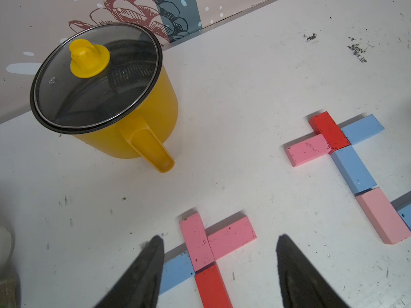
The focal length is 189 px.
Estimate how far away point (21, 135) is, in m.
0.366
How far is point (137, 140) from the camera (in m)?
0.215
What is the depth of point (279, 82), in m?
0.362
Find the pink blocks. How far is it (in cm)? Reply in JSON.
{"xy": [198, 242], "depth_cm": 25.0}
